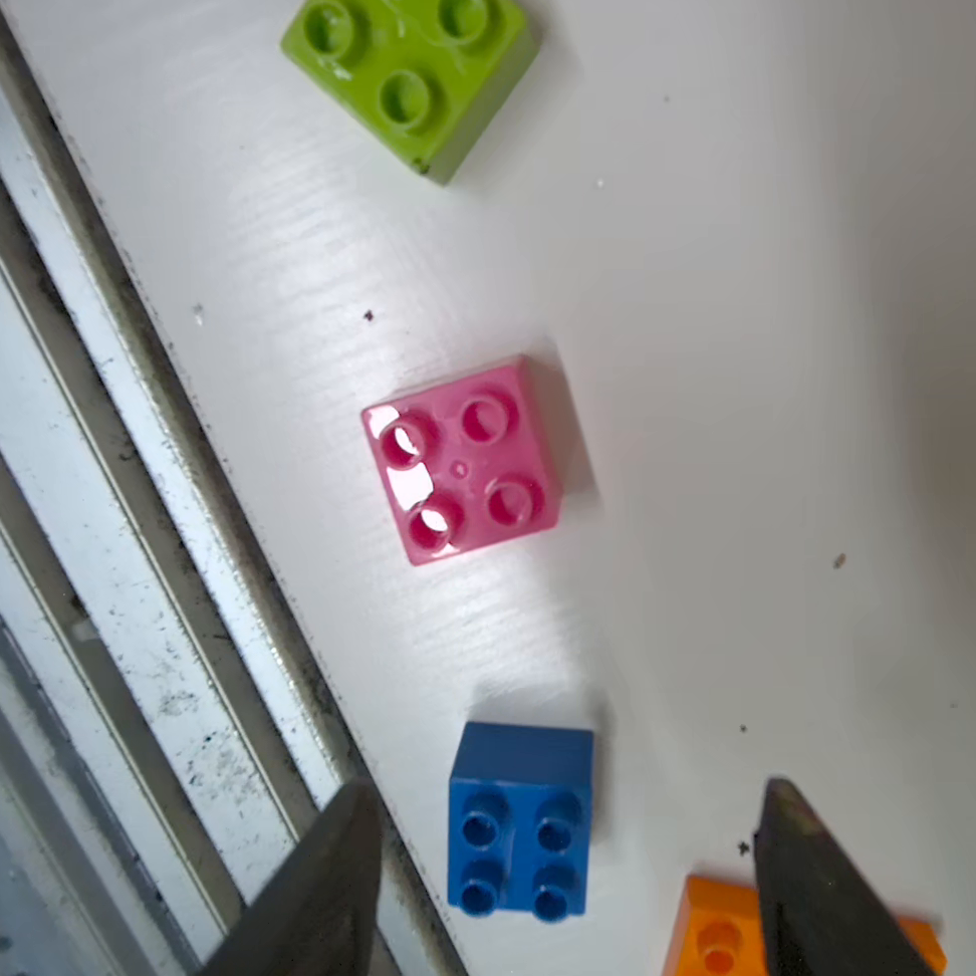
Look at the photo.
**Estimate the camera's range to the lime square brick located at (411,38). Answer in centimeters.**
12.3

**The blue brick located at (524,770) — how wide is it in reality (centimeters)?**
3.1

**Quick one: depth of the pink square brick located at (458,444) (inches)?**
5.3

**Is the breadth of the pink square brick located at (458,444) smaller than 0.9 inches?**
No

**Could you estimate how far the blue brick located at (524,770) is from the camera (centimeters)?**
15.3

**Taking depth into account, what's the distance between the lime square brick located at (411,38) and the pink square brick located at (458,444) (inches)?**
2.8

